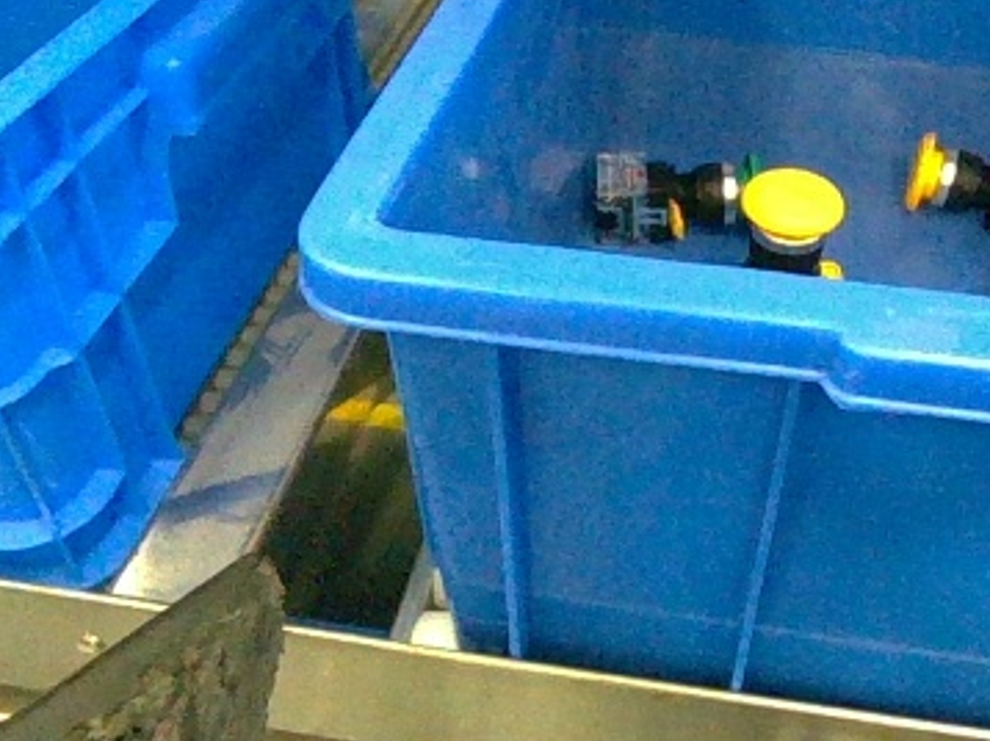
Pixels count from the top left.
Query: how much further does the gripper need to advance to be level with the box @ <913, 490>
No need to be exact.
Result: 13 cm
Query: Sideways move to line up with the box @ <913, 490>, please. No need to be exact.
Result: 6 cm to the right
Query: How much do the fingers need to go left or right to get in line with the yellow button @ <789, 203>? No need to be exact.
Result: 5 cm to the right
Query: How far does the hand have to reach forward to get level with the yellow button @ <789, 203>? No need to be exact.
Result: 33 cm
